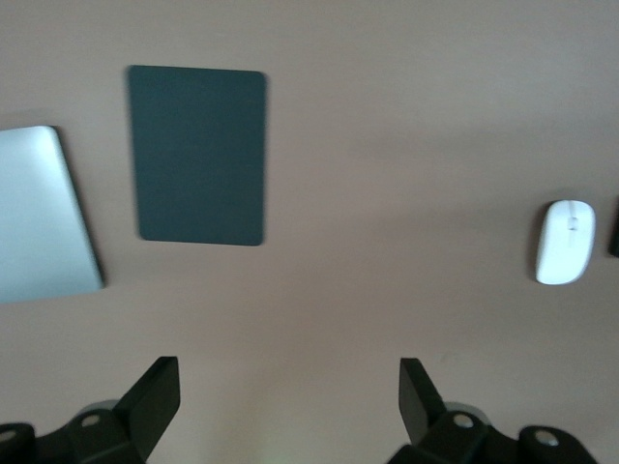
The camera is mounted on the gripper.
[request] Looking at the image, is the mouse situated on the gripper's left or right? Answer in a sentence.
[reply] Relative to the gripper, the mouse is on the right.
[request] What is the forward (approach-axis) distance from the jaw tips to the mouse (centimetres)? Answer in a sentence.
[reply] Only counting the approach direction, the mouse is forward of the fingertip plane by 29.8 centimeters.
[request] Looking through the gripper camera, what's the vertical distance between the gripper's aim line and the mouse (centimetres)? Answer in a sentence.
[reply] The vertical component of the mouse's offset from the gripper axis, in the wrist image, is 4.4 centimeters up.
